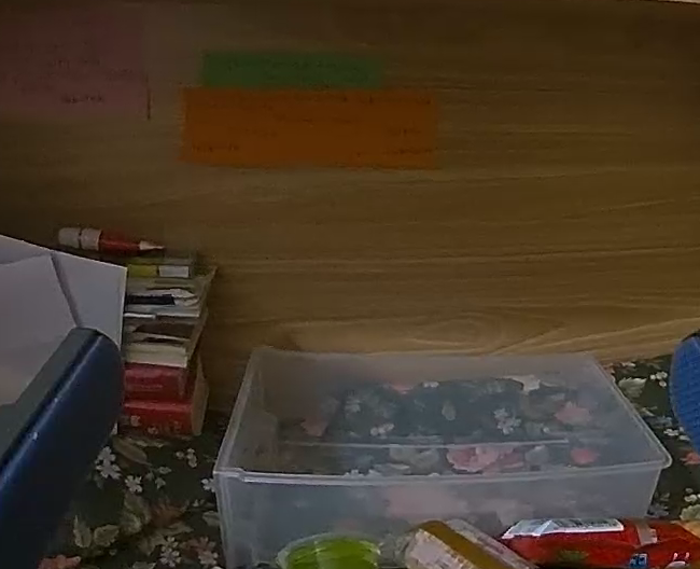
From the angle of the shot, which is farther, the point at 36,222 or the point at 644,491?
the point at 36,222

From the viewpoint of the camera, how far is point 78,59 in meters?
0.474

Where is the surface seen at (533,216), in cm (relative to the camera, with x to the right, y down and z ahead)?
(15.8, -5.6, 55.4)

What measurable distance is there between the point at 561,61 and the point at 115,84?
36.7 centimetres

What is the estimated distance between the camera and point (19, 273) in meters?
0.396

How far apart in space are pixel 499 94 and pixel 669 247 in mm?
229

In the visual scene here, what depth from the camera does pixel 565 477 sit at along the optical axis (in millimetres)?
344

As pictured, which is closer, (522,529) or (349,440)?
(522,529)

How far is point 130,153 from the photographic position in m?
0.505

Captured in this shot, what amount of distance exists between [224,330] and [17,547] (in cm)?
49.5

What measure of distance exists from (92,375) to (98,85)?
1.483 feet

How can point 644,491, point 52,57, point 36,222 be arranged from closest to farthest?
point 644,491, point 52,57, point 36,222

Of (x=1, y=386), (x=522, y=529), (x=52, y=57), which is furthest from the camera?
(x=52, y=57)

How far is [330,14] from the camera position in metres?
0.481

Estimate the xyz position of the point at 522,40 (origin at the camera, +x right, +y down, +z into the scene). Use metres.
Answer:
(0.141, -0.196, 0.500)

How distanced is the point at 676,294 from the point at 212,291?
17.13 inches

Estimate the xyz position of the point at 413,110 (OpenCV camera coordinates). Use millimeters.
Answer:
(50, -138, 514)

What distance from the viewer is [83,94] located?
485mm

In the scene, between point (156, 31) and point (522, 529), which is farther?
point (156, 31)

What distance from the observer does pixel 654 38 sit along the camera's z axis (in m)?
0.506

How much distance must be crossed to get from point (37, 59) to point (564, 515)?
0.500 meters

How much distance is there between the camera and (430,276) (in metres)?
0.565

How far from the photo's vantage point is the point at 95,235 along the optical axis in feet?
1.668
